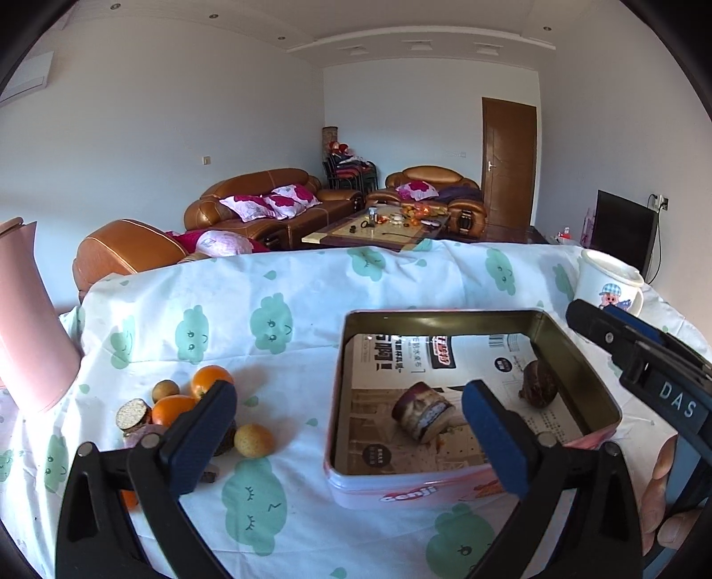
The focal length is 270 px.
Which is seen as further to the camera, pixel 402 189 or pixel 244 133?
pixel 402 189

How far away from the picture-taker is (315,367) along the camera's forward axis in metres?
0.239

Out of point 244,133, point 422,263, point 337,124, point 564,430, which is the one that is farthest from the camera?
point 337,124

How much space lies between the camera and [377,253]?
32.4cm

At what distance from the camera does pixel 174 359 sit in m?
0.240

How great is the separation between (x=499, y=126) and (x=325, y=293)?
4.510m

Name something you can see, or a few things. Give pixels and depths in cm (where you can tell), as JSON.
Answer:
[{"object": "white cloth", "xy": [276, 293], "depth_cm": 28.2}, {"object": "small yellow fruit", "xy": [253, 439], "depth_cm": 15.3}, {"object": "pink kettle", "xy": [26, 316]}, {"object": "dark round fruit", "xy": [539, 382], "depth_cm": 16.4}, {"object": "square metal tin", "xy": [574, 356], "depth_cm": 16.8}]

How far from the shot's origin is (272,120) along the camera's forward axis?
2881 mm

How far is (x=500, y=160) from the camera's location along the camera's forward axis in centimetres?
328.6

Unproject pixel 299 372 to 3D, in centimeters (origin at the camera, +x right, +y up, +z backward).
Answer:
(-4.3, -6.0, -23.5)

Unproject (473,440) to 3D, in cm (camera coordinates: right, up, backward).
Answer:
(9.0, -9.7, -16.2)

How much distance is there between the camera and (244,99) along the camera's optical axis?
2372mm

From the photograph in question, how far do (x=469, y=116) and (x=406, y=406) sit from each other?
453.9cm

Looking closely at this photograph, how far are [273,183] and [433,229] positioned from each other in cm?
200.2

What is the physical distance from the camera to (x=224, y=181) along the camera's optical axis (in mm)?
2348

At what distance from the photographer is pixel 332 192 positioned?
342.6 cm

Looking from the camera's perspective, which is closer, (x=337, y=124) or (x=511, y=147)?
(x=511, y=147)

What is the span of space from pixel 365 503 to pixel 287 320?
0.642ft
